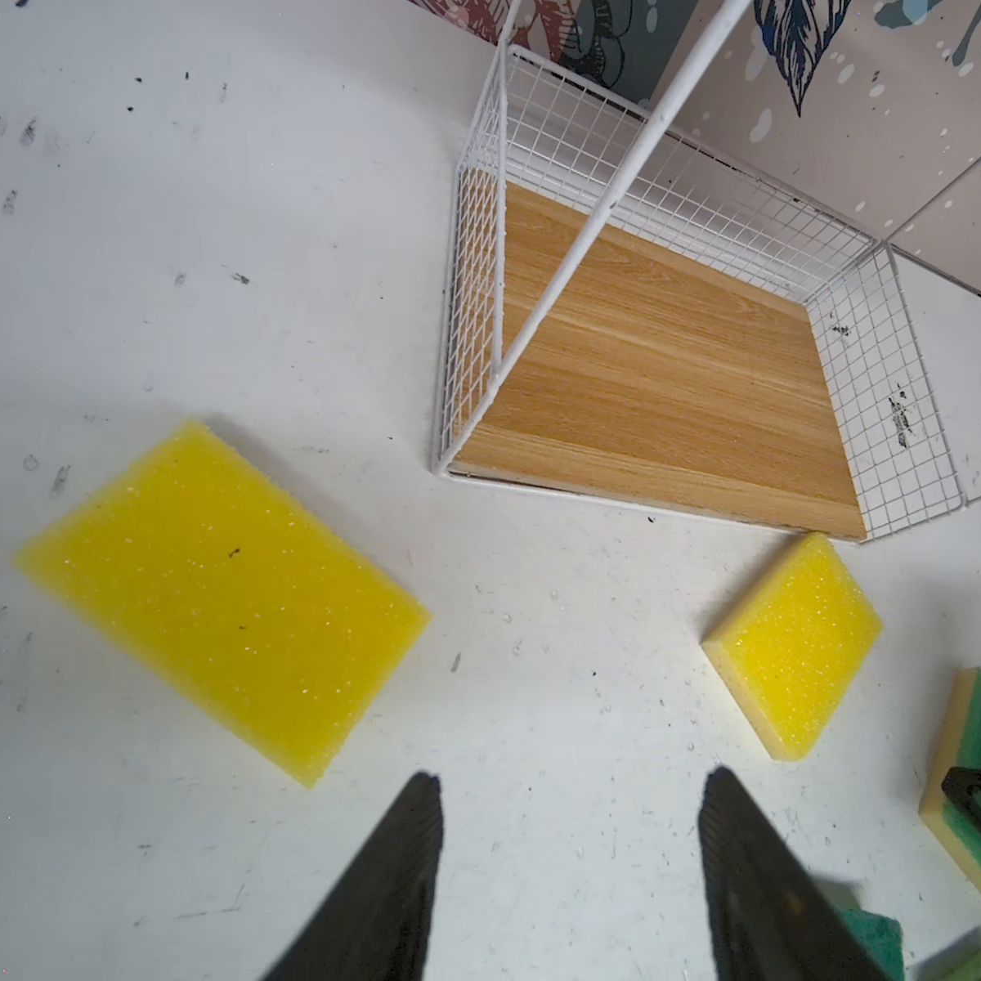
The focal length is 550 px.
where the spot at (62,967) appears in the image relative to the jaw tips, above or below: Below
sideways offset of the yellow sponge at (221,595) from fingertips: Left: 5 in
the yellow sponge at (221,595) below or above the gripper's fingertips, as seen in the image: Above
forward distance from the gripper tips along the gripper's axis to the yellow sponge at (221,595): 4 in
